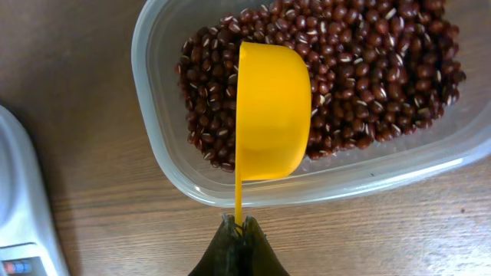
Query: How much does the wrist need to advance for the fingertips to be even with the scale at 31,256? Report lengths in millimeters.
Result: Approximately 101 millimeters
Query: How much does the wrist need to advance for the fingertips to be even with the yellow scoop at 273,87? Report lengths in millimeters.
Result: Approximately 30 millimeters
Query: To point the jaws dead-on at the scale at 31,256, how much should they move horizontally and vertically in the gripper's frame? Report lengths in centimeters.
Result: Left 21.1 centimeters / down 13.9 centimeters
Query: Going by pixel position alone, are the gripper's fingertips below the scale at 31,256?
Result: No
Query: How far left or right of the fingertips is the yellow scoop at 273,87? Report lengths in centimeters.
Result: Right 1.2 centimeters
